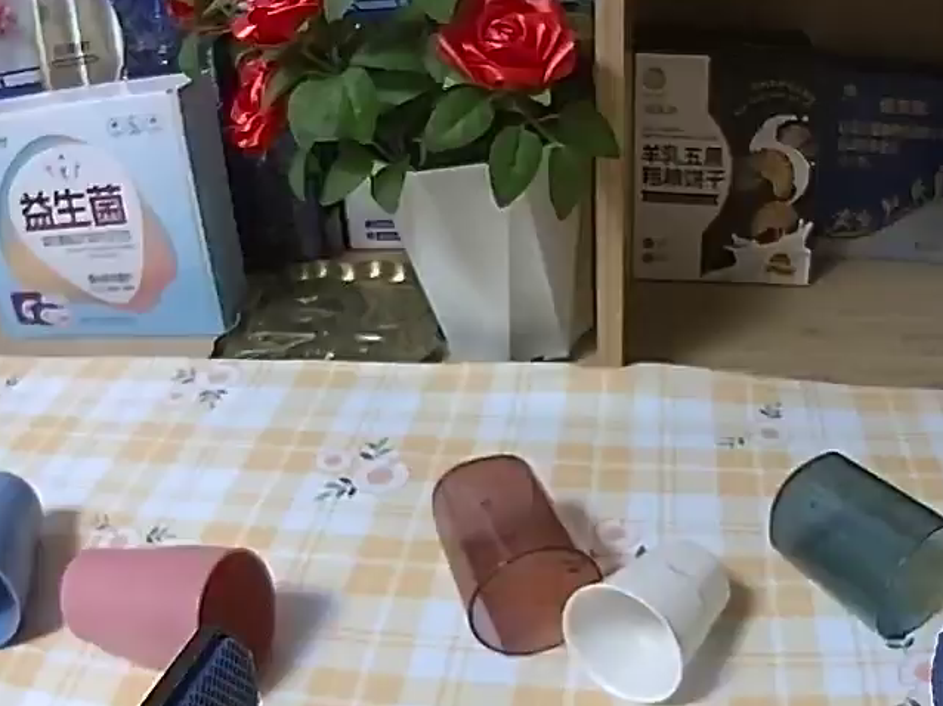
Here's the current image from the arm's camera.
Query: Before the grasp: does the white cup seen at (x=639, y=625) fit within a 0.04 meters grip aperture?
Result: no
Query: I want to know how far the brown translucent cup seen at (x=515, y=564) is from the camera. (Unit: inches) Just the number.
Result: 16.6
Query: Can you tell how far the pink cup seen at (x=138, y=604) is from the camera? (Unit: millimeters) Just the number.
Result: 400
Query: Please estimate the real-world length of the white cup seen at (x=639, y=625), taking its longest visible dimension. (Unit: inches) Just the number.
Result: 3.3
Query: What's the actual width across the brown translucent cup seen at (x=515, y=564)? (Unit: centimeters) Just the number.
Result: 6.1
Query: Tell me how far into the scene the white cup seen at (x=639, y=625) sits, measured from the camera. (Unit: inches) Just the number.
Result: 17.0
